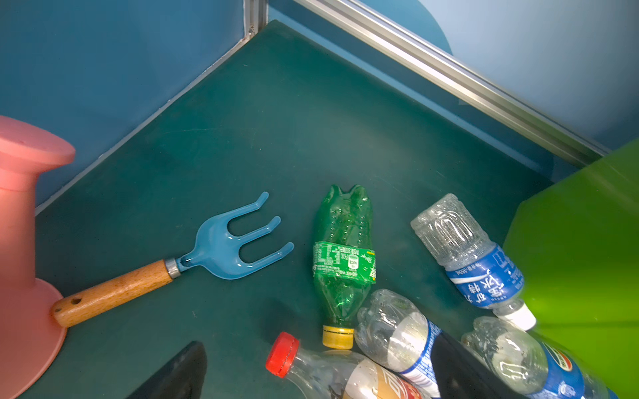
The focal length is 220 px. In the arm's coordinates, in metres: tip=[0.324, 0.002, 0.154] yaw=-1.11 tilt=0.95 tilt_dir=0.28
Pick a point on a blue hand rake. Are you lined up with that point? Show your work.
Blue hand rake: pixel (207, 255)
Spot straight below the gripper: (282, 343)
Gap right in the picture ≈ -0.075 m
Gap up in the picture ≈ 0.073 m
Picture right, in the arm's axes = (cos(yaw), sin(yaw)) = (cos(-1.11), sin(-1.11)) = (0.445, -0.896)
Picture up, in the arm's axes = (-sin(yaw), cos(yaw)) = (0.896, 0.445)
Move = gap right * picture right + gap up * picture up = -0.075 * (0.445, -0.896) + 0.073 * (0.896, 0.445) = (0.032, 0.100) m
Goal = tip + move = (0.324, 0.002) + (0.032, 0.100) = (0.356, 0.102) m
Length of the move = sqrt(0.032^2 + 0.100^2) = 0.105 m
Lined up (within 0.02 m)? 0.105 >= 0.02, so no
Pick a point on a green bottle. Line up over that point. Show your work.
Green bottle: pixel (342, 263)
Spot straight below the gripper: (282, 343)
Gap right in the picture ≈ 0.056 m
Gap up in the picture ≈ 0.066 m
Picture right, in the arm's axes = (cos(yaw), sin(yaw)) = (cos(-1.11), sin(-1.11)) = (0.445, -0.896)
Picture up, in the arm's axes = (-sin(yaw), cos(yaw)) = (0.896, 0.445)
Move = gap right * picture right + gap up * picture up = 0.056 * (0.445, -0.896) + 0.066 * (0.896, 0.445) = (0.084, -0.021) m
Goal = tip + move = (0.324, 0.002) + (0.084, -0.021) = (0.408, -0.019) m
Length of the move = sqrt(0.084^2 + (-0.021)^2) = 0.087 m
Lined up already (within 0.02 m)? 0.087 >= 0.02, so no
